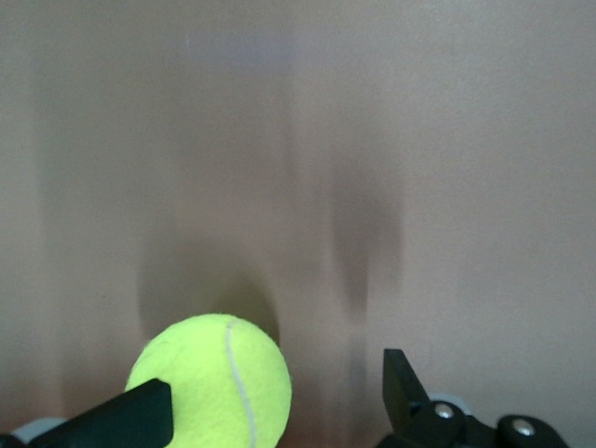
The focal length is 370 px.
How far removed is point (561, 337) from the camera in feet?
0.52

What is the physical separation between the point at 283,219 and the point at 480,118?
0.09 m

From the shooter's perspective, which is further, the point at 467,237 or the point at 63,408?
the point at 63,408

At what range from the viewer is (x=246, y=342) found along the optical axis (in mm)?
139

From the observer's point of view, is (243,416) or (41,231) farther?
(41,231)

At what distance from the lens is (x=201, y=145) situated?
159 millimetres

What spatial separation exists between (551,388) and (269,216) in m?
0.15

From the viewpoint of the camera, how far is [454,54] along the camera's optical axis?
145mm

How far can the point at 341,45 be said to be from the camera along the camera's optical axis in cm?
14.8

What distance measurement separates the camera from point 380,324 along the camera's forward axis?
16.5 cm

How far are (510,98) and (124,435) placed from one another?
18.3 cm

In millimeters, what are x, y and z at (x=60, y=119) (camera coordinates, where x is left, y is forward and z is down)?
(104, 161, -46)

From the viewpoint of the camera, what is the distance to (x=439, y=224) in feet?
0.51

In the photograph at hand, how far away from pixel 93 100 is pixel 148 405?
0.411 ft

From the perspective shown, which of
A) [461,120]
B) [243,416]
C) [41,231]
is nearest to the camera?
[243,416]

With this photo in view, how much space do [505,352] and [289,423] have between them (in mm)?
105

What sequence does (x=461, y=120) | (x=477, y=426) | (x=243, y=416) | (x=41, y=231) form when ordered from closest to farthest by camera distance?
(x=477, y=426)
(x=243, y=416)
(x=461, y=120)
(x=41, y=231)

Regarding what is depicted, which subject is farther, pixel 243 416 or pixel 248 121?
pixel 248 121

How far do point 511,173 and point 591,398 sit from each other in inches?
4.32

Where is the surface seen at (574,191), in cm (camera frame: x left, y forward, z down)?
(-11.5, 15.0, -1.4)

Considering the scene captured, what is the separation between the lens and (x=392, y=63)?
0.484 feet

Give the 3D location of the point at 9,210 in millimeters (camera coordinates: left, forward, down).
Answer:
(132, 170, -6)

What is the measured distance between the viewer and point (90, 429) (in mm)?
99
